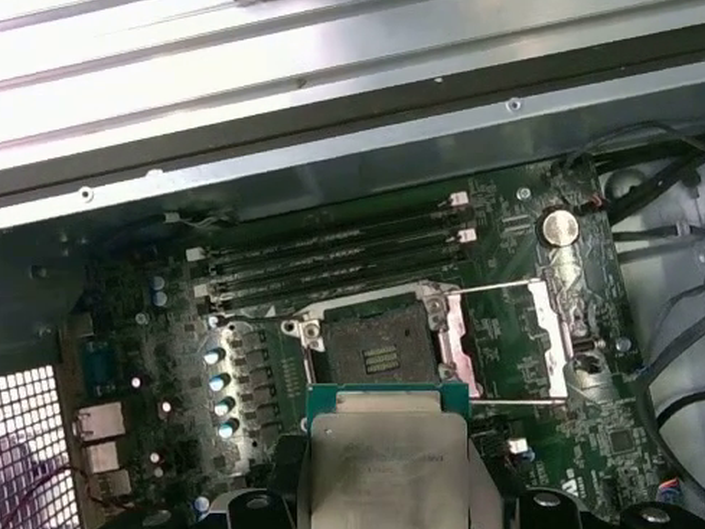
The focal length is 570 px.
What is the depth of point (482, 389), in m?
0.32
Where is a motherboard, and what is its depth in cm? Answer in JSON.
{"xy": [526, 333], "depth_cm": 32.1}
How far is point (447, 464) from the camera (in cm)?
15.4
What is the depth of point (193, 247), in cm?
32.7
